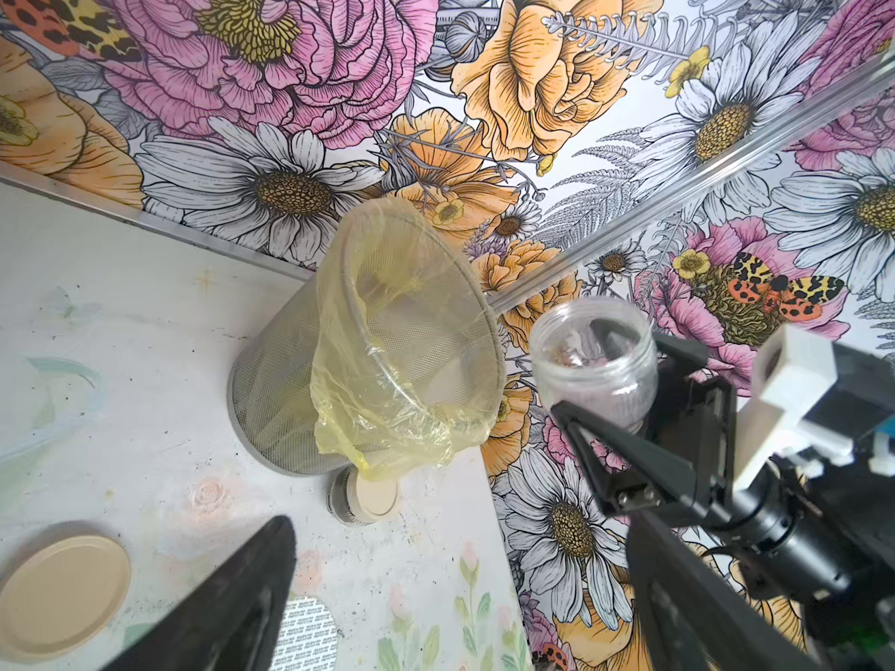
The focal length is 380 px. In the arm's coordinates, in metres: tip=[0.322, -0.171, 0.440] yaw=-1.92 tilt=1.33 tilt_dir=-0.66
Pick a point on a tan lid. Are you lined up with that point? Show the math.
Tan lid: at (55, 602)
Going straight down, the gripper lands at: (59, 630)
Gap right in the image ~ -0.012 m
Gap up in the image ~ 0.016 m
Image right, in the arm's axes = (cos(yaw), sin(yaw)) = (cos(-1.92), sin(-1.92)) = (-0.342, -0.940)
Image up, in the arm's axes = (-sin(yaw), cos(yaw)) = (0.940, -0.342)
Move = gap right * image right + gap up * image up = -0.012 * (-0.342, -0.940) + 0.016 * (0.940, -0.342) = (0.019, 0.006) m
Goal = tip + move = (0.322, -0.171) + (0.019, 0.006) = (0.341, -0.165) m
Distance to move = sqrt(0.019**2 + 0.006**2) = 0.01992 m
Lined up (within 0.02 m)? 0.01992 < 0.02, so yes
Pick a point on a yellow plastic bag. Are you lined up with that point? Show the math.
Yellow plastic bag: at (372, 392)
Going straight down, the gripper lands at: (59, 630)
Gap right in the image ~ 0.081 m
Gap up in the image ~ 0.145 m
Image right, in the arm's axes = (cos(yaw), sin(yaw)) = (cos(-1.92), sin(-1.92)) = (-0.342, -0.940)
Image up, in the arm's axes = (-sin(yaw), cos(yaw)) = (0.940, -0.342)
Move = gap right * image right + gap up * image up = 0.081 * (-0.342, -0.940) + 0.145 * (0.940, -0.342) = (0.109, -0.126) m
Goal = tip + move = (0.322, -0.171) + (0.109, -0.126) = (0.431, -0.297) m
Distance to move = sqrt(0.109**2 + (-0.126)**2) = 0.167 m
Lined up (within 0.02 m)? 0.167 >= 0.02, so no
